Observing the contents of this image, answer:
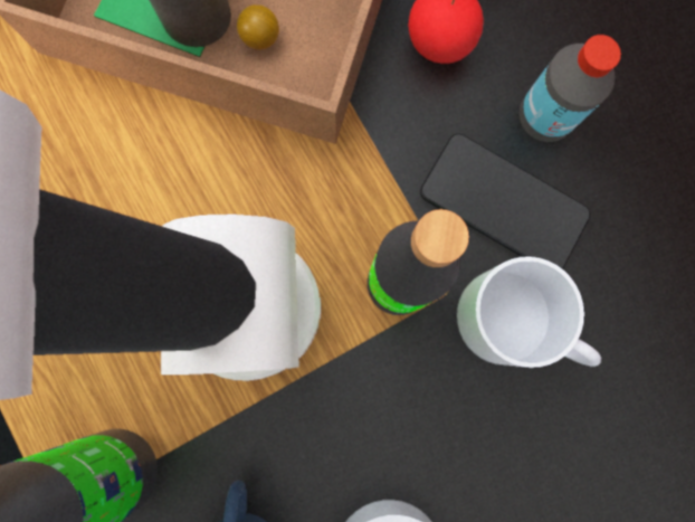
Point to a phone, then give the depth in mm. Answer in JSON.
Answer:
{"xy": [505, 201], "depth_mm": 549}

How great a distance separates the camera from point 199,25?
0.54m

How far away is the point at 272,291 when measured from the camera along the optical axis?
399 millimetres

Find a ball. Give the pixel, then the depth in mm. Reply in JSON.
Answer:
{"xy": [258, 27], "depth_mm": 538}

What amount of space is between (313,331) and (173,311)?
206 mm

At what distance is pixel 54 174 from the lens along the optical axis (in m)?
0.55

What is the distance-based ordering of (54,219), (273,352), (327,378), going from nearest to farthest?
(54,219) → (273,352) → (327,378)

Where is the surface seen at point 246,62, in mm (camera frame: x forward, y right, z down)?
(572, -99, -195)

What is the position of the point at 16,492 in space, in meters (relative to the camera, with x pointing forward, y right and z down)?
(0.326, -0.183, 0.128)

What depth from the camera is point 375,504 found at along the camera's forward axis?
504 millimetres

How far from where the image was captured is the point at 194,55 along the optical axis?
571 millimetres

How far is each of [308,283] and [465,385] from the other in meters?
0.17

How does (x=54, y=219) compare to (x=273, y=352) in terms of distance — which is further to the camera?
(x=273, y=352)

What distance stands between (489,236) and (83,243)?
1.270 ft

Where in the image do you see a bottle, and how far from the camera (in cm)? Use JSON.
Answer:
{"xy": [570, 88], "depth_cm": 47.6}

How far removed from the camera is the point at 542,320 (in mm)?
536

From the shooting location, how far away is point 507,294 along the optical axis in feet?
1.77

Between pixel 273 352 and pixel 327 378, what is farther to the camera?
pixel 327 378

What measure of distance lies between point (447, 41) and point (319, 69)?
5.09 inches

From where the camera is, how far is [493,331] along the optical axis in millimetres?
534
